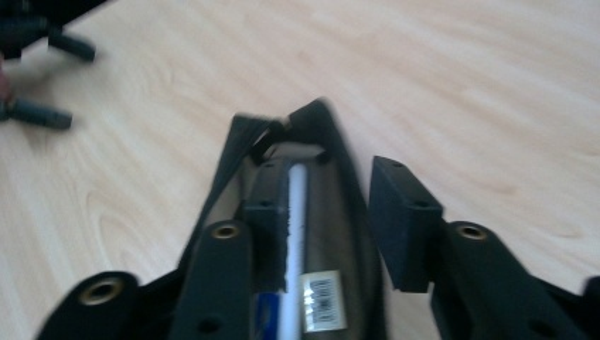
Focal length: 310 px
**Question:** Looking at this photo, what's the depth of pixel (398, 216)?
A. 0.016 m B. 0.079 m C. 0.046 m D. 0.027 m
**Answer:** B

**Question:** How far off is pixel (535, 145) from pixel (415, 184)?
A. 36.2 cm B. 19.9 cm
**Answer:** B

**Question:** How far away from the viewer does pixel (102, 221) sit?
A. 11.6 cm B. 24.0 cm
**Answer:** B

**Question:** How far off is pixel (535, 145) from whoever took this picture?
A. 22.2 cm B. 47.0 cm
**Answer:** A

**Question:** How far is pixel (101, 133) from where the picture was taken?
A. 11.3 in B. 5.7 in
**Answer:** A

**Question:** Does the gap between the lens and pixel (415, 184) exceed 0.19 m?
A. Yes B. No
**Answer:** B

